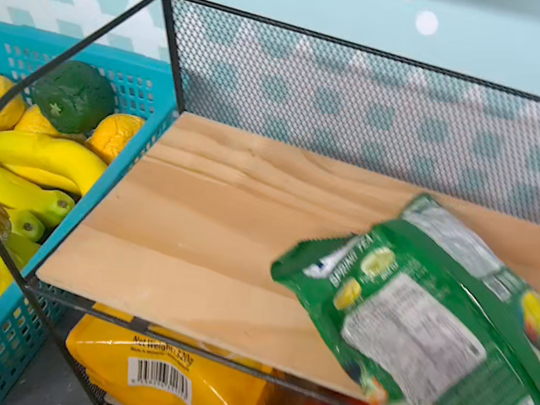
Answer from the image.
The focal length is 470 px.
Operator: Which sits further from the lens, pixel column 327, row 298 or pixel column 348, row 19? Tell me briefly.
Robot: The farther one is pixel column 348, row 19.
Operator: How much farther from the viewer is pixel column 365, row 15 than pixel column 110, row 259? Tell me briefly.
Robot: Looks like 0.147 m.
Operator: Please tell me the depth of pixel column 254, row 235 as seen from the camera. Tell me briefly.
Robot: 0.296 m from the camera.
